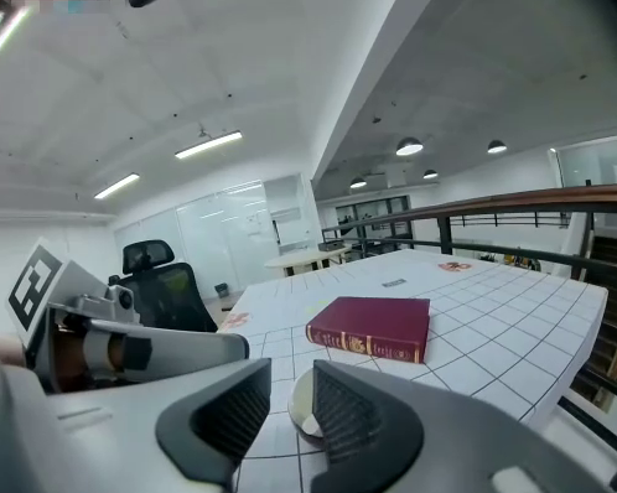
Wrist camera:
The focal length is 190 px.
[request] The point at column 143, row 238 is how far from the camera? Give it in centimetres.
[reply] 362 cm
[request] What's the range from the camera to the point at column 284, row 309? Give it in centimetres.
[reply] 57 cm
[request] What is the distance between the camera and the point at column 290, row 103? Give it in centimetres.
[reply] 324 cm
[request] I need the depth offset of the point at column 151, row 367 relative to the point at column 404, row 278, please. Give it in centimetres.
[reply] -55 cm
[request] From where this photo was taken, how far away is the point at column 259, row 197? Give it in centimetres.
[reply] 400 cm
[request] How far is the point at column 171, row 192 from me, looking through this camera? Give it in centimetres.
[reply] 364 cm
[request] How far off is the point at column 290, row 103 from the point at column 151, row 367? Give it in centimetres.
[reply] 428 cm
